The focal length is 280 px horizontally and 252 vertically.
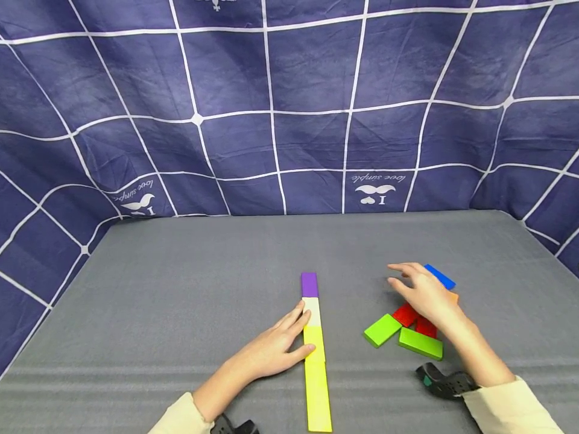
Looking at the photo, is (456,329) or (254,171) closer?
(456,329)

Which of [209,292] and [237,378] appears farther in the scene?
[209,292]

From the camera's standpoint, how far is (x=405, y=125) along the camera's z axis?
1.868 ft

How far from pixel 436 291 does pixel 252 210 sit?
0.443 m

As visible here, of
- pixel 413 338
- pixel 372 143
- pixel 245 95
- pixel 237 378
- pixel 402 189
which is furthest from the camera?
pixel 402 189

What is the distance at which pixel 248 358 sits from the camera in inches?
15.62

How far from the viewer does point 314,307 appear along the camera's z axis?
49.6 centimetres

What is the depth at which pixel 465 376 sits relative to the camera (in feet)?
1.237

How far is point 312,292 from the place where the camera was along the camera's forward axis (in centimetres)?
52.4

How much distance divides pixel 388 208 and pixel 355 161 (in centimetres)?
18.8

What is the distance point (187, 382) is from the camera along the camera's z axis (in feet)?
1.334

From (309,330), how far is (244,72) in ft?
1.695

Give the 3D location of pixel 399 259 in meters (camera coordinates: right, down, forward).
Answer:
(0.228, 0.099, 0.607)

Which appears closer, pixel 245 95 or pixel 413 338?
pixel 413 338

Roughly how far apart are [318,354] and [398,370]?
0.120 m

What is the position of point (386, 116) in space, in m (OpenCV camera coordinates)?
(0.184, -0.214, 0.552)

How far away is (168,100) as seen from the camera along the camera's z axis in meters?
0.481

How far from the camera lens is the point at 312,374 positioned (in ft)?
1.352

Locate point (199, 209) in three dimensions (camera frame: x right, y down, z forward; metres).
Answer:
(-0.248, -0.024, 0.741)

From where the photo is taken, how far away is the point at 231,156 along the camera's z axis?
59.5 centimetres

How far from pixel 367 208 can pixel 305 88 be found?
374mm

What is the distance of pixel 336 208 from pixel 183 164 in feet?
1.312

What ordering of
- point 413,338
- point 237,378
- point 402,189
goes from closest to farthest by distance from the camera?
point 237,378 < point 413,338 < point 402,189
